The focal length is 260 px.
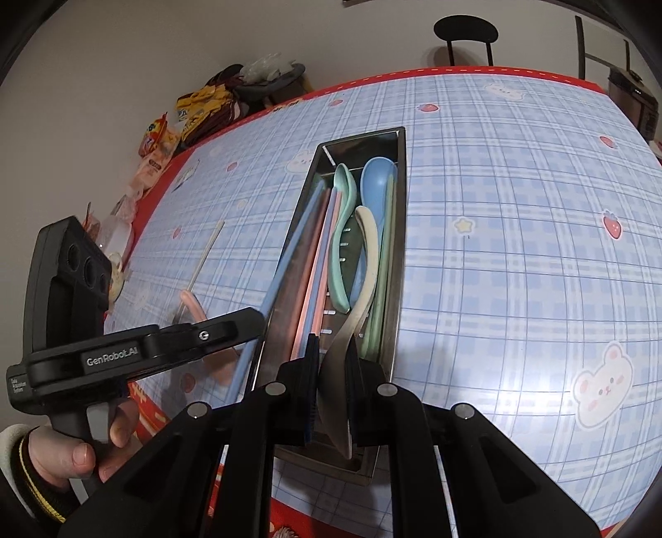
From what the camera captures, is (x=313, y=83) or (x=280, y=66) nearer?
(x=280, y=66)

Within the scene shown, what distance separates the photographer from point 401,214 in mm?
168

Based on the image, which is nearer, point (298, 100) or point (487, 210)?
point (487, 210)

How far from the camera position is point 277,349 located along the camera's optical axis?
17.8 centimetres

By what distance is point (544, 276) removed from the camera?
0.138 m

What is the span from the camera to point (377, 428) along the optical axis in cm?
6.6

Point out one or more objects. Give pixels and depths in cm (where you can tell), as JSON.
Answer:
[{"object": "mint spoon", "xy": [345, 215], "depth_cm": 21.4}, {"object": "cream spoon", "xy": [371, 256]}]

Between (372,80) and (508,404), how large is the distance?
53.1 cm

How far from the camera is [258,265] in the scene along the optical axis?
0.266m

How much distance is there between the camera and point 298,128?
1.262 ft

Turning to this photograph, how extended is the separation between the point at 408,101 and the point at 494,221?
0.249 metres

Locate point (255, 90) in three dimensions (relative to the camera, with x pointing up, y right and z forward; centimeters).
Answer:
(77.1, -31.0, 82.0)

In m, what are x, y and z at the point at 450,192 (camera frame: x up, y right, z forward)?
(0.076, 0.110, 0.205)

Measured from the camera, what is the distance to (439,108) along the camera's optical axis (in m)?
0.266

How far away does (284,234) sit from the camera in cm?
27.0

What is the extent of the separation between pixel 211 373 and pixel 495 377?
251 millimetres

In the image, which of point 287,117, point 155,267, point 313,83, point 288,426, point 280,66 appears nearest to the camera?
point 288,426

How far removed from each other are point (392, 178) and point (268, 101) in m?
1.060
